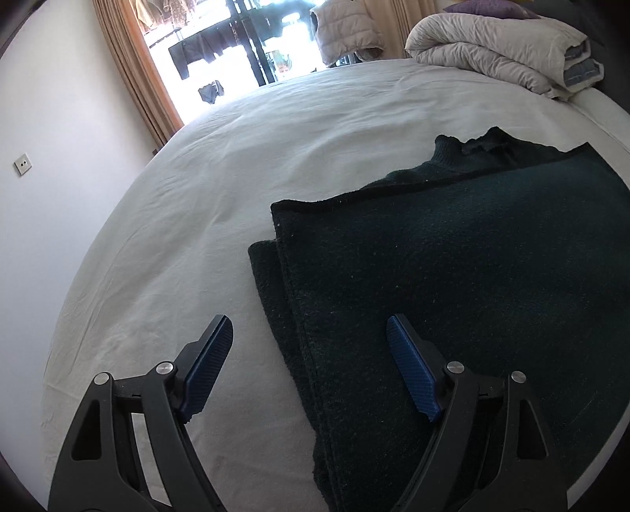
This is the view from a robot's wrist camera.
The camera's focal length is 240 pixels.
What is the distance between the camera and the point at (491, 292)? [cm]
10.3 centimetres
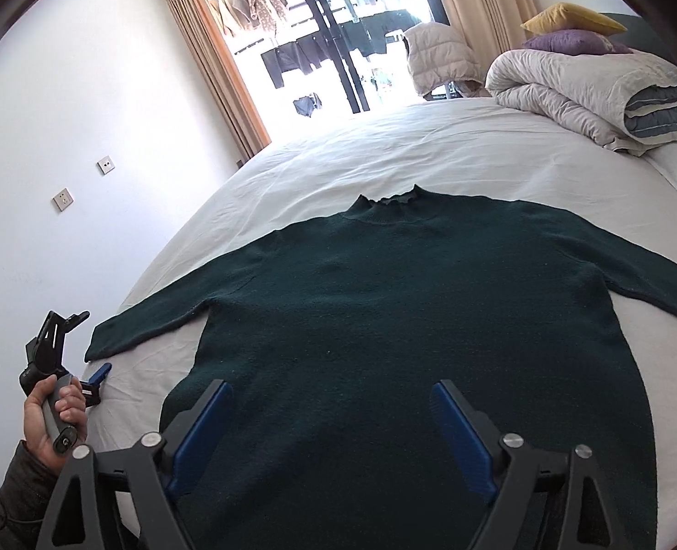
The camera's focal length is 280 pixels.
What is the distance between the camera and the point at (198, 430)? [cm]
6.9 centimetres
